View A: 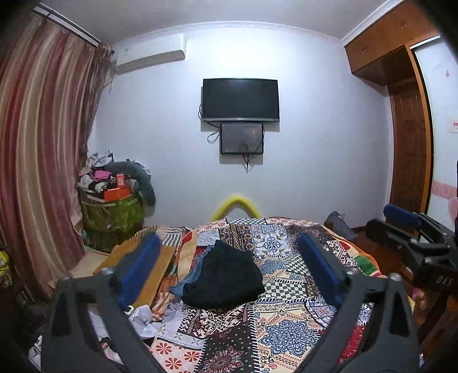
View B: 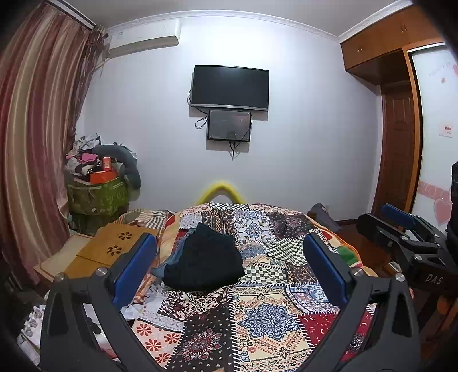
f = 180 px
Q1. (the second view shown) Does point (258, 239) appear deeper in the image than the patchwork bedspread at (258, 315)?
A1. yes

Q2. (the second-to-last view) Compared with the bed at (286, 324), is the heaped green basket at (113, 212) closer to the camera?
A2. no

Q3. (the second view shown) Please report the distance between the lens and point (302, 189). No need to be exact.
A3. 1.8 metres

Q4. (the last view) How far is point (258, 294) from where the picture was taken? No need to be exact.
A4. 0.4 metres

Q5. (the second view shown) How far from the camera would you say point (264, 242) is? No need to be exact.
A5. 0.8 metres

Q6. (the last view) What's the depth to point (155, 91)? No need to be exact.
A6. 1.5 metres

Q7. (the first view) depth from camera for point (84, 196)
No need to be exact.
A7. 1.3 metres

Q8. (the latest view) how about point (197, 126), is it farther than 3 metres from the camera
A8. no

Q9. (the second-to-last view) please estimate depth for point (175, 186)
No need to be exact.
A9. 1.7 metres

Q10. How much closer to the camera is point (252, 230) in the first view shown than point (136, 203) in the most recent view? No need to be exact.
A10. 0.8 metres

